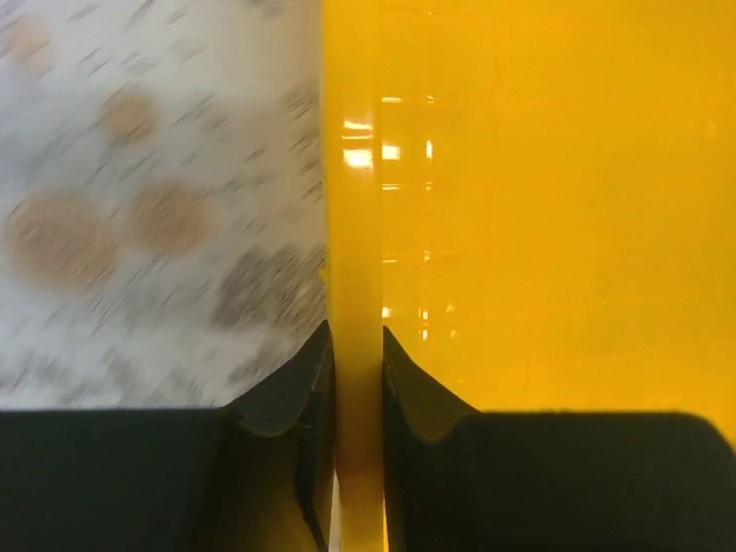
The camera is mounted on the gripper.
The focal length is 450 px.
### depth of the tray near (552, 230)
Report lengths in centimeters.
18.4 cm

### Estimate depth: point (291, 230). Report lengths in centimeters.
18.1 cm

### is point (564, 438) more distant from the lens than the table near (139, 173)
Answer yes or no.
No

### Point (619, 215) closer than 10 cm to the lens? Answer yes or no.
No

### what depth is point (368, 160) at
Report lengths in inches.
4.4 in

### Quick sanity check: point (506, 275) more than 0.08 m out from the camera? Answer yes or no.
Yes

